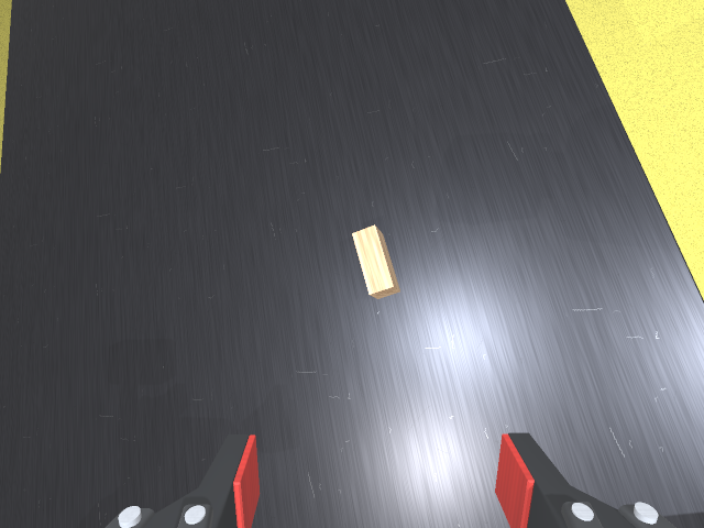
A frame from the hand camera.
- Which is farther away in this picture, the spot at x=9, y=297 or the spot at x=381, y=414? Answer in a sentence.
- For the spot at x=9, y=297 versus the spot at x=381, y=414, the deeper object is the spot at x=9, y=297.
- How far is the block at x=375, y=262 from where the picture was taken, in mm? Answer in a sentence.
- The block at x=375, y=262 sits 392 millimeters from the camera.
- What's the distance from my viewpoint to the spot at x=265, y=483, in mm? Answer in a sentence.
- The camera depth at the spot at x=265, y=483 is 413 millimeters.
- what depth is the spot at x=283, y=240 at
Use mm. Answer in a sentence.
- The spot at x=283, y=240 sits 469 millimeters from the camera.
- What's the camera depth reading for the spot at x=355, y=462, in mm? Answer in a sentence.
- The distance from the camera to the spot at x=355, y=462 is 388 millimeters.
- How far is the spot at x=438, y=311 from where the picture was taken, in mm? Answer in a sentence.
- From the lens, the spot at x=438, y=311 is about 394 millimeters away.
